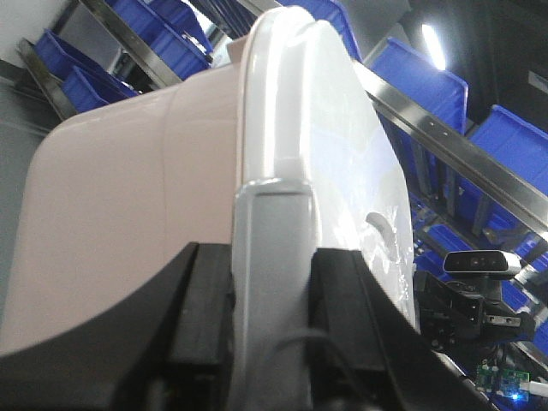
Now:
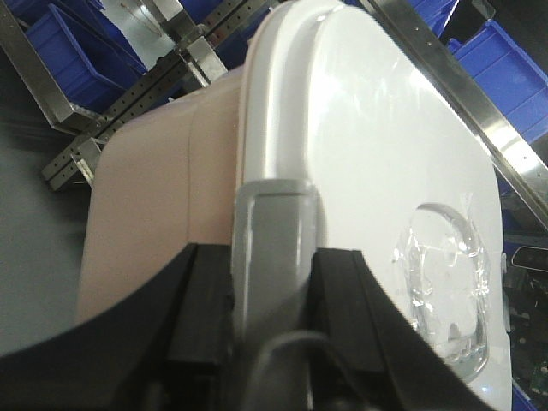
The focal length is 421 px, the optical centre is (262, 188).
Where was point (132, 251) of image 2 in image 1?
[25, 288]
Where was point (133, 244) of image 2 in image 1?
[26, 283]
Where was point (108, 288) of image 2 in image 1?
[14, 316]
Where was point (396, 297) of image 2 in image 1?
hidden
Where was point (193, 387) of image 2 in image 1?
on the gripper
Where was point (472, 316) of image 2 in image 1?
hidden
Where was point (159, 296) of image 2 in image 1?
on the gripper
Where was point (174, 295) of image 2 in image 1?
on the gripper
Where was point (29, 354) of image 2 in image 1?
on the gripper
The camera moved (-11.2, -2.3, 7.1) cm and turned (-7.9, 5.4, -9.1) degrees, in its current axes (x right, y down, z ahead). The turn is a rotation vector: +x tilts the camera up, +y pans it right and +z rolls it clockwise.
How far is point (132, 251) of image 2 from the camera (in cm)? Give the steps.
Match in image 1: (25, 288)
Lens distortion: small
Without the rotation = (25, 288) rotated by (7.9, -5.4, 9.1) degrees = (-35, 189)
Parallax in x = -35 − 132 = -167 px
Pixels from centre = -35 − 262 = -297 px
Depth = (focal length × move right − pixels from centre × move ahead) ÷ parallax = (421 × (-11.2) − (-297) × 7.1) ÷ (-167) = (-4715.2 − (-2108.7)) ÷ (-167) = -2606.5 ÷ (-167) = 15.6 cm
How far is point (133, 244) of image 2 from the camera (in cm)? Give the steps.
Match in image 1: (26, 283)
Lens distortion: small
Without the rotation = (26, 283) rotated by (7.9, -5.4, 9.1) degrees = (-33, 184)
Parallax in x = -33 − 133 = -166 px
Pixels from centre = -33 − 262 = -295 px
Depth = (focal length × move right − pixels from centre × move ahead) ÷ parallax = (421 × (-11.2) − (-295) × 7.1) ÷ (-166) = (-4715.2 − (-2094.5)) ÷ (-166) = -2620.7 ÷ (-166) = 15.8 cm
